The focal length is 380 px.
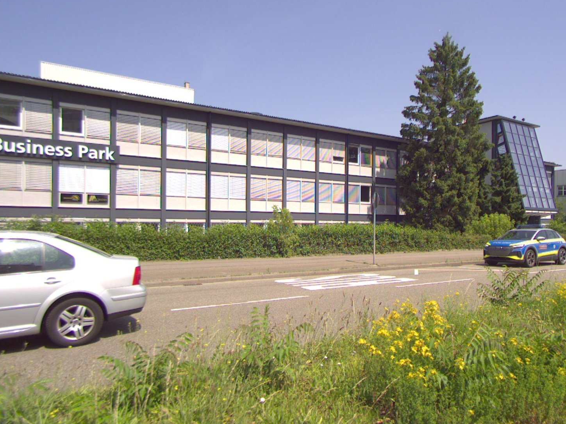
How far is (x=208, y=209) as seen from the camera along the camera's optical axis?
2965 cm

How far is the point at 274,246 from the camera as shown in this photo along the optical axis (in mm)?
17546

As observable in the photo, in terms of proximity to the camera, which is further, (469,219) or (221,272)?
(469,219)

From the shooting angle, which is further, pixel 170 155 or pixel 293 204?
pixel 293 204

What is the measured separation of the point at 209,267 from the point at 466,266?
378 inches

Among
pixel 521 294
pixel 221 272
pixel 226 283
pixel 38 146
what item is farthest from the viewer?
pixel 38 146

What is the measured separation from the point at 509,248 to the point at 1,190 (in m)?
27.7

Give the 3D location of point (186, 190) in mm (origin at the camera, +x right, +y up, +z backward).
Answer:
(-7131, 1540, -29007)

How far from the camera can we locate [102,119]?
2643cm

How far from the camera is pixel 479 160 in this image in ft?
122

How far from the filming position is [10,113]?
79.7 feet

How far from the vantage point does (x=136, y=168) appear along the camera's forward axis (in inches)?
1077

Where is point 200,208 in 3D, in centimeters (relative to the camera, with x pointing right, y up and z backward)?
(-613, 22, -2935)

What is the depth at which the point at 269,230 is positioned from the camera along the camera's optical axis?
57.8 ft

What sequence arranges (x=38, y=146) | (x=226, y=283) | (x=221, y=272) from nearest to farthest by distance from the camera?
1. (x=226, y=283)
2. (x=221, y=272)
3. (x=38, y=146)

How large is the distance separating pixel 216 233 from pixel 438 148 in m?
22.5

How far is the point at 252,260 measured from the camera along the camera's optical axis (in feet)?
48.6

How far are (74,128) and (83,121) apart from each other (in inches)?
178

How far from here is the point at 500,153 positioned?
34464mm

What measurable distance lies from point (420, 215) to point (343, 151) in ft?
29.9

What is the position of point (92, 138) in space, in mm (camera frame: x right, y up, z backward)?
(-12440, 4658, -26187)

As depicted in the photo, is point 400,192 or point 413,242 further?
point 400,192

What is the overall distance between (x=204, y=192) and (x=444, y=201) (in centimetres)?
1906
